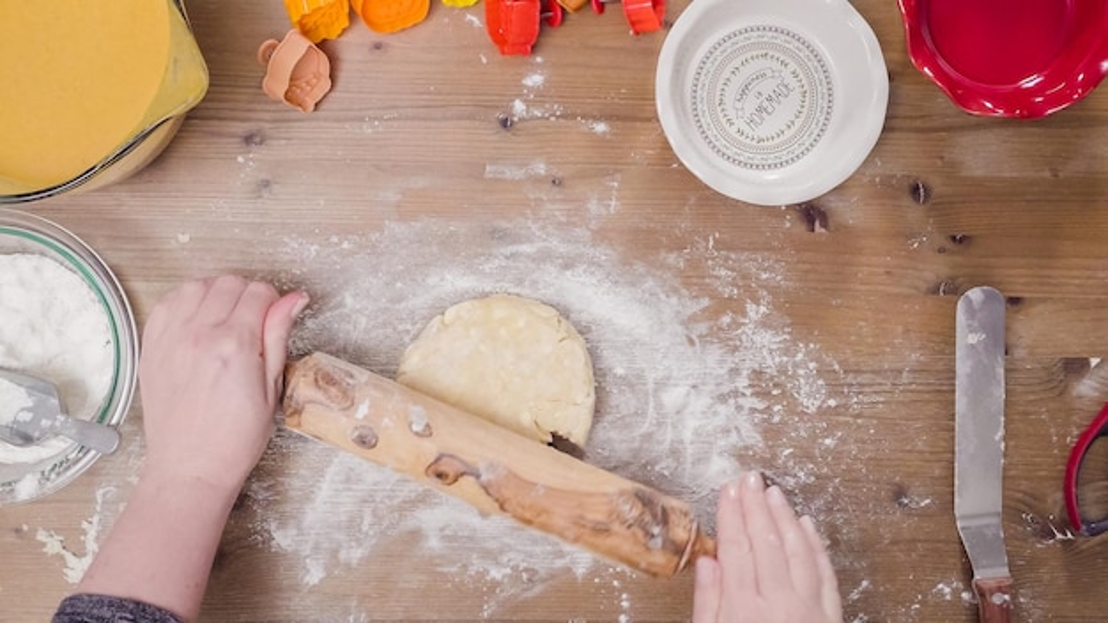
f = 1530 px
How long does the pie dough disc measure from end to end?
4.5 inches
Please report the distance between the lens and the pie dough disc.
36.8 inches
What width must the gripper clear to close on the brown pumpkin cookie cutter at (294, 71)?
1.7 inches
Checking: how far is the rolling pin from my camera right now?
34.6 inches
